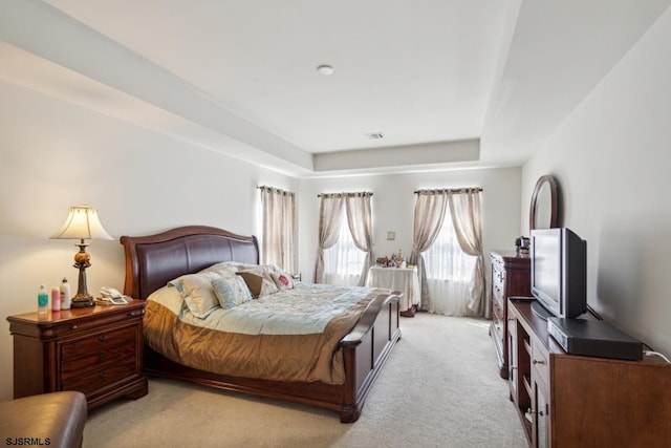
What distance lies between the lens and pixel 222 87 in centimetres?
316

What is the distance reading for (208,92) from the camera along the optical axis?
328 cm

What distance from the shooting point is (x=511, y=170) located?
17.7 feet

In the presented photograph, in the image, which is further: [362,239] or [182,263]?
[362,239]

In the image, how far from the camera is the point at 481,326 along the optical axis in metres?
4.91

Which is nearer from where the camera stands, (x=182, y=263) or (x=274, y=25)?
(x=274, y=25)

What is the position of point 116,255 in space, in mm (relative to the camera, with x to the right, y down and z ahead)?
(-2074, 298, 3154)

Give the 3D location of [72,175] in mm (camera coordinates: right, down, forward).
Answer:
(-2232, -410, 2826)

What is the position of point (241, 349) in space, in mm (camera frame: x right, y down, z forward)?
(-777, 1041, 2752)

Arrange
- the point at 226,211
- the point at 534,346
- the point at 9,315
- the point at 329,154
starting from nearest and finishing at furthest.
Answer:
1. the point at 534,346
2. the point at 9,315
3. the point at 226,211
4. the point at 329,154

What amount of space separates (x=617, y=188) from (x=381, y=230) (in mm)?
4162

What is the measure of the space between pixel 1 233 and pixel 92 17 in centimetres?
165

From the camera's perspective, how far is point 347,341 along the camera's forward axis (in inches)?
98.2

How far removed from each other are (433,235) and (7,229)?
17.2ft

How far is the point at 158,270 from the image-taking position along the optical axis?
335 centimetres

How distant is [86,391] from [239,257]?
2318mm

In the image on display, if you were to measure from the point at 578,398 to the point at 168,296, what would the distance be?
3130 mm

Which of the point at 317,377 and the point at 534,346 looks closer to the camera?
the point at 534,346

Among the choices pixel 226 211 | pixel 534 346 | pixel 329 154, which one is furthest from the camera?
pixel 329 154

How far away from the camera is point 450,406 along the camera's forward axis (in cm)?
271

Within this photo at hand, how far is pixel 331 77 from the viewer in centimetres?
295

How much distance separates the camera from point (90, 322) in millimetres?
2453

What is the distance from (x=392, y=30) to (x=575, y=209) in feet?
6.79
